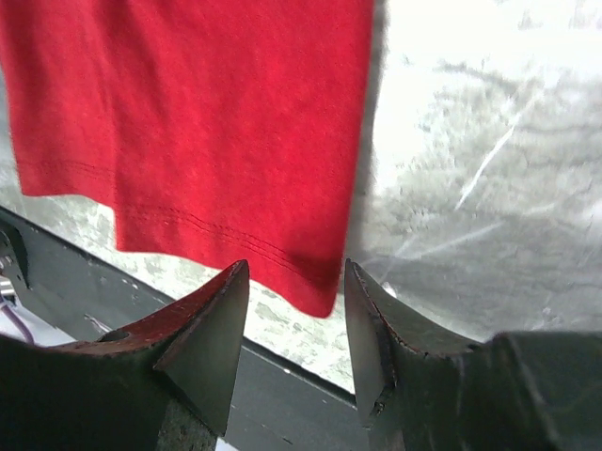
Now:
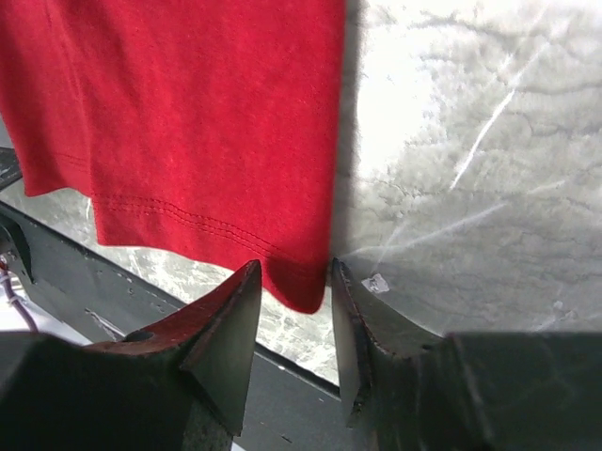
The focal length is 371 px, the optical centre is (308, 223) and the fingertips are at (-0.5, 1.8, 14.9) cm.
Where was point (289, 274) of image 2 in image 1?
[304, 281]
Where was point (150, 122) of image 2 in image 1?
[177, 138]
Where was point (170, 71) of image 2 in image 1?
[201, 93]
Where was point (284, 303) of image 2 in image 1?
[297, 308]
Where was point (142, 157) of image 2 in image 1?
[165, 170]
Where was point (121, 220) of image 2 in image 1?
[140, 228]
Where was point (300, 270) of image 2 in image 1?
[314, 277]
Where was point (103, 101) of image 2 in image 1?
[132, 117]
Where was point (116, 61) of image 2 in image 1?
[148, 81]
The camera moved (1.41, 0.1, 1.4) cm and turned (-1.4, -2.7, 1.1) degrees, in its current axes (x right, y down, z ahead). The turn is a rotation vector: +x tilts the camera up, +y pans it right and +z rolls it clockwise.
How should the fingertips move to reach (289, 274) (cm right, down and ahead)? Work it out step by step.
Match in image 1: (304, 281)
Lens distortion: small
Corrected for the turn = (304, 281) rotated by (1.4, 2.7, -1.1) degrees = (322, 272)
Shift in x = 322 − 289 = 33 px
Pixels from centre = 322 − 308 = 14 px
Depth = (focal length × move right − pixels from centre × move ahead) ÷ shift = (371 × 1.41 − 14 × 1.4) ÷ 33 = (523.11 − 19.6) ÷ 33 = 503.51 ÷ 33 = 15.3 cm
Right of the camera = (x − centre x) × depth ÷ focal length = (289 − 308) × 15.3 ÷ 371 = -0.8 cm
Down from the camera = (y − centre y) × depth ÷ focal length = (274 − 223) × 15.3 ÷ 371 = 2.1 cm
From the fingertips = (right, down, depth) − fingertips = (-0.8, 2.1, 15.3) − (-0.5, 1.8, 14.9) = (-0.3, 0.3, 0.4) cm
If I closed now, would that point be between the fingertips? yes
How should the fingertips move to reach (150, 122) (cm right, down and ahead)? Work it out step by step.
Match in image 1: (177, 138)
Lens distortion: small
Corrected for the turn = (177, 138) rotated by (1.4, 2.7, -1.1) degrees = (194, 132)
Shift in x = 194 − 150 = 44 px
Pixels from centre = 194 − 308 = -114 px
Depth = (focal length × move right − pixels from centre × move ahead) ÷ shift = (371 × 1.41 − (-114) × 1.4) ÷ 44 = (523.11 − (-159.6)) ÷ 44 = 682.71 ÷ 44 = 15.5 cm
Right of the camera = (x − centre x) × depth ÷ focal length = (150 − 308) × 15.5 ÷ 371 = -6.6 cm
Down from the camera = (y − centre y) × depth ÷ focal length = (122 − 223) × 15.5 ÷ 371 = -4.2 cm
From the fingertips = (right, down, depth) − fingertips = (-6.6, -4.2, 15.5) − (-0.5, 1.8, 14.9) = (-6.1, -6.0, 0.6) cm
If I closed now, would that point be between the fingertips? no
